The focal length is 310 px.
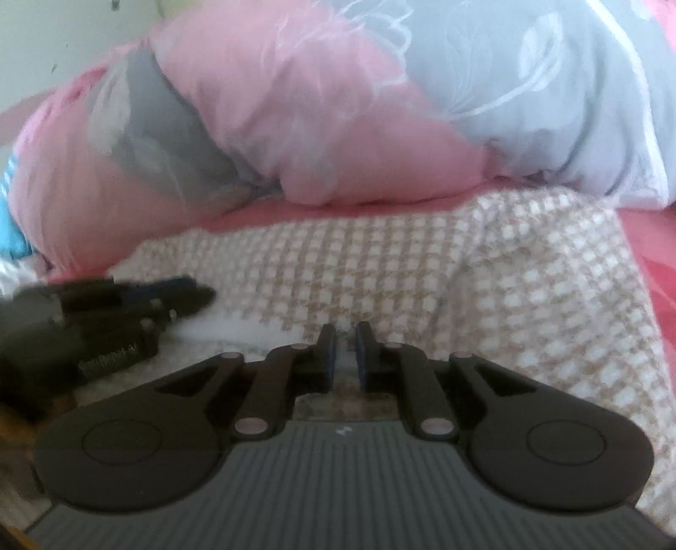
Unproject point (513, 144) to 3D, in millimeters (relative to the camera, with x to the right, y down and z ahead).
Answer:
(96, -67, 155)

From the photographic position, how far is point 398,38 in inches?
5.49

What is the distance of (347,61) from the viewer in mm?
150

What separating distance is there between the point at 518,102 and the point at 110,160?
0.350m

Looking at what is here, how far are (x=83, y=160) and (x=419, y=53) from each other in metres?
0.341

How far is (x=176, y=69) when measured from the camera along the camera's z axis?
7.66 inches

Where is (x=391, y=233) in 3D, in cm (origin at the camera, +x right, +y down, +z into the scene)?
(2.6, -1.6, 18.0)

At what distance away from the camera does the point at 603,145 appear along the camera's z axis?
5.42 inches

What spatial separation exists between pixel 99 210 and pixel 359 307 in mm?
304

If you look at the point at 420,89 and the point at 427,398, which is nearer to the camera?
the point at 427,398

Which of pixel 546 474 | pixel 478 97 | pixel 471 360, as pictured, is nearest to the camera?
pixel 546 474

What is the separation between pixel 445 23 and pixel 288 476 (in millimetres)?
197

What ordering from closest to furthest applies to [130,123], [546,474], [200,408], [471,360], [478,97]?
1. [546,474]
2. [200,408]
3. [471,360]
4. [478,97]
5. [130,123]

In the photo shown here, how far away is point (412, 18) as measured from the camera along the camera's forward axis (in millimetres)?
134

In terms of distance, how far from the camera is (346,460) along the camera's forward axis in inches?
1.99

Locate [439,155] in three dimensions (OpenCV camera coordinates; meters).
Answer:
(0.053, -0.060, 0.169)

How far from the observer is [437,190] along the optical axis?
0.624 ft

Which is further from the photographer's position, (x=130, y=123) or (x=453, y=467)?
(x=130, y=123)

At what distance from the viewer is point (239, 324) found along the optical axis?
0.162m

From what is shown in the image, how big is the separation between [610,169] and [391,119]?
14.9 centimetres

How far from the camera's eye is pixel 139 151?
0.247 meters

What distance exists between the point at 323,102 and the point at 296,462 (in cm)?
17.0

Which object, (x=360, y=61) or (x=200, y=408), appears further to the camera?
(x=360, y=61)
